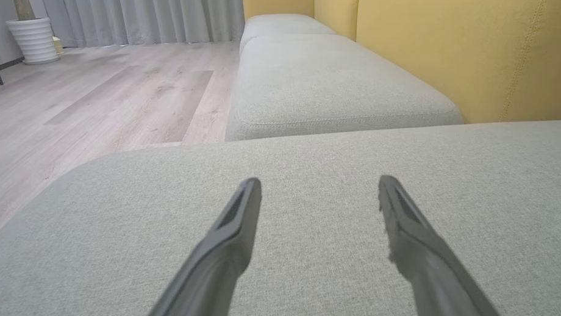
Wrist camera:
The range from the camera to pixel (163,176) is 40.4 centimeters.
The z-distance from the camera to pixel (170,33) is 358.8 centimeters.
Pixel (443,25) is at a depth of 78.4 centimeters.
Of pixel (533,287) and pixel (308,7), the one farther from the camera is pixel (308,7).
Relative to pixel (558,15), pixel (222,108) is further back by 116.1 centimeters.
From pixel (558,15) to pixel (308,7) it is 241.3 centimeters.
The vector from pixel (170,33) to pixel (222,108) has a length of 244.1 centimeters.
